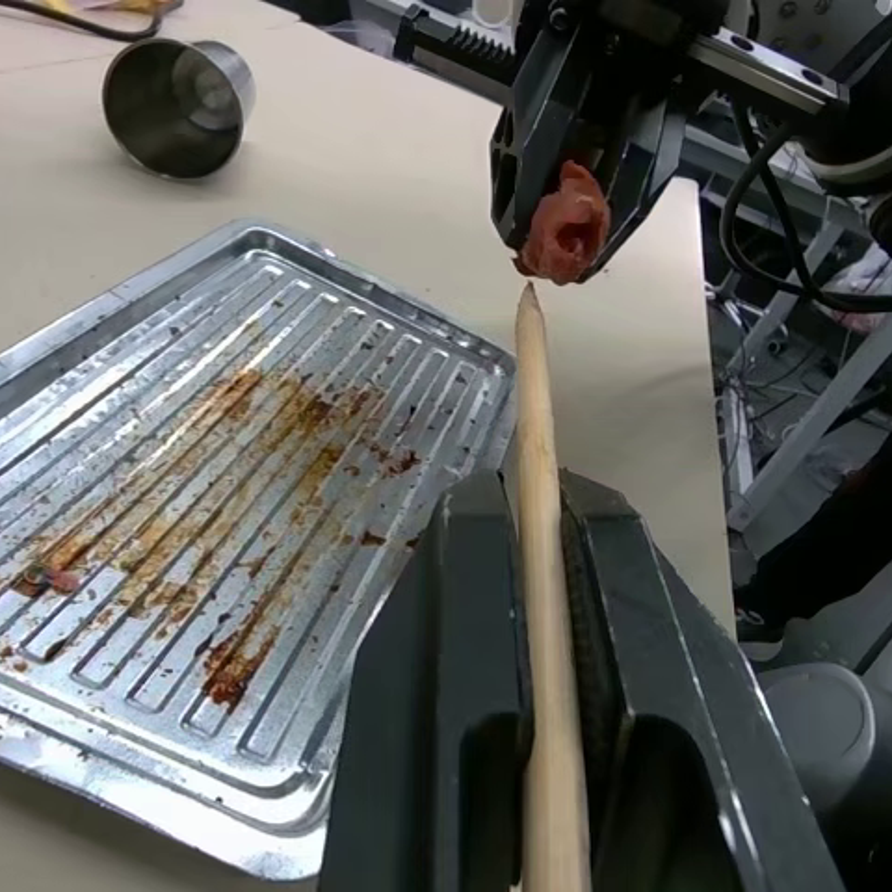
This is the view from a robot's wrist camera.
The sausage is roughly 14 millimeters across.
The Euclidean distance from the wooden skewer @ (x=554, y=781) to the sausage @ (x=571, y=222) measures 111 millimeters.
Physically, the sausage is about 22 millimeters in length.
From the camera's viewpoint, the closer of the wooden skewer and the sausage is the wooden skewer.
